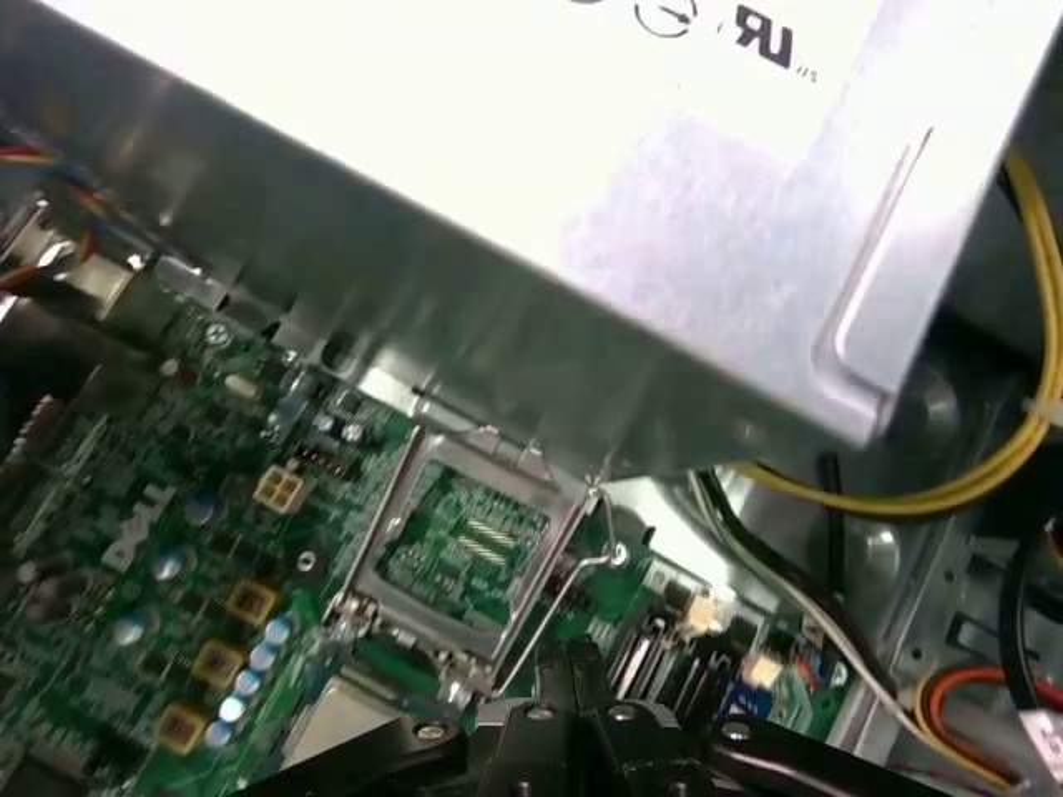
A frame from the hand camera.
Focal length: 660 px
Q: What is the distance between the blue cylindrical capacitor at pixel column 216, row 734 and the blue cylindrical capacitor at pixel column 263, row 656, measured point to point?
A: Around 2.3 cm
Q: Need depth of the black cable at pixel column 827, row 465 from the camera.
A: Around 20.9 cm
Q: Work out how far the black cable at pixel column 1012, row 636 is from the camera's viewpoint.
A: Around 13.7 cm
